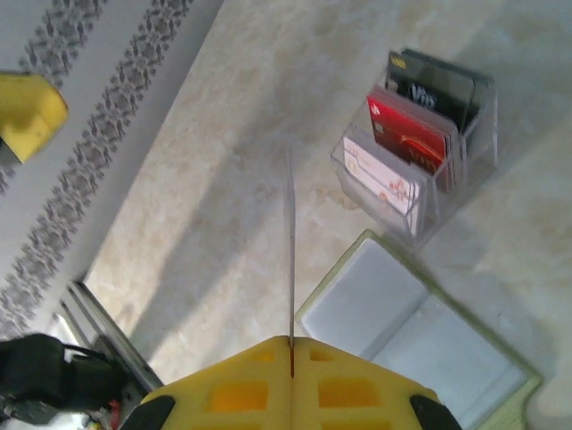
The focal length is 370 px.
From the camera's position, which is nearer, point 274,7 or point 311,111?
point 311,111

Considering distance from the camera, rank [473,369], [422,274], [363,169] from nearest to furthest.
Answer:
[473,369], [422,274], [363,169]

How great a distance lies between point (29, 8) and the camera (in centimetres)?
61.1

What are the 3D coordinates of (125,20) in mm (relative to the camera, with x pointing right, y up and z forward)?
(-309, 376, 709)

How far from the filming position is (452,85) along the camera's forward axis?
253 millimetres

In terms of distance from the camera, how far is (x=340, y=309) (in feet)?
0.981

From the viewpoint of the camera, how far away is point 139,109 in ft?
2.474

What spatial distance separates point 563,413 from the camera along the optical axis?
0.206m

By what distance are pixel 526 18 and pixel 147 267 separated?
0.545 meters

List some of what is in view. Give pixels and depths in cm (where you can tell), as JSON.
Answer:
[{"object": "red credit card", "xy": [414, 133], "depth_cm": 27.0}, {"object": "clear plastic box", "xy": [461, 168]}]

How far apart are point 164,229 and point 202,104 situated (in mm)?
231

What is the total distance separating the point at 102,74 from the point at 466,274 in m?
0.719

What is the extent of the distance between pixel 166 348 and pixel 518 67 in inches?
18.65

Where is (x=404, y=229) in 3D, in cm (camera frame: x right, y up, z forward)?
(9.5, -1.1, 29.4)

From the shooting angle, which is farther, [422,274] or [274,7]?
[274,7]

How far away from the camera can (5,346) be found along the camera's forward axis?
405 mm

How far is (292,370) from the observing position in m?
0.072

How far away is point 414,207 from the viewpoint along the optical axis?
27.1 centimetres
